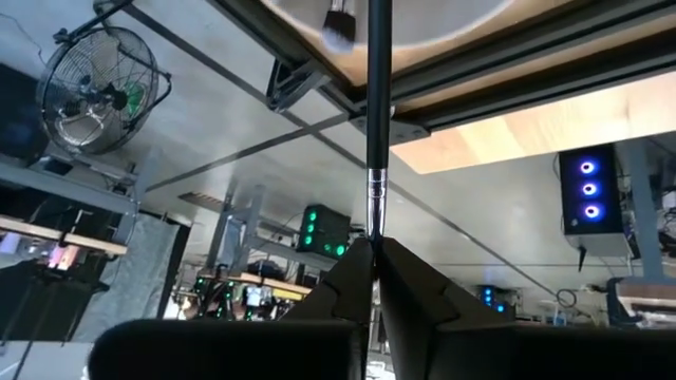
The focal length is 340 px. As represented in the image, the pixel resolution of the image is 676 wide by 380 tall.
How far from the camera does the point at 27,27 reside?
5.152 ft

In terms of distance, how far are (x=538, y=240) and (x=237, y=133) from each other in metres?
2.984

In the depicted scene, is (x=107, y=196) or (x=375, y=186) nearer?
(x=375, y=186)

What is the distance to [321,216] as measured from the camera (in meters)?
3.338

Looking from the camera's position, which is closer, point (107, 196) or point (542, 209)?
point (107, 196)

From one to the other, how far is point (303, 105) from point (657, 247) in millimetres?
1572

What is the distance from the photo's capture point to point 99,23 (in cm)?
129.6

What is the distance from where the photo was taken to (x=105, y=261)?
248.9cm

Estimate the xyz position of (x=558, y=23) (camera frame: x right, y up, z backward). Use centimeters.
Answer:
(13.9, 10.9, -21.6)

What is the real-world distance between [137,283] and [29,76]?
9.385 feet

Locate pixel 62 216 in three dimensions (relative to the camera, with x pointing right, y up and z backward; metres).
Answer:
(-1.819, -0.153, -2.209)

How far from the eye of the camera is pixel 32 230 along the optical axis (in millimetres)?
2023

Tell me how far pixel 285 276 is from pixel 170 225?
6.597ft

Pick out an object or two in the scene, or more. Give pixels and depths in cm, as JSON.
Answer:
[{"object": "thin dark brush", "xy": [377, 117], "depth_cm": 9.8}, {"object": "fan", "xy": [100, 78], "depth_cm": 138.9}]

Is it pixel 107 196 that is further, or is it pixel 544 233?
pixel 544 233

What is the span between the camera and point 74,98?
132.8 centimetres

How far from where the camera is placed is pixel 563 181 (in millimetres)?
1797

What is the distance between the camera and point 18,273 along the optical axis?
276.3 cm
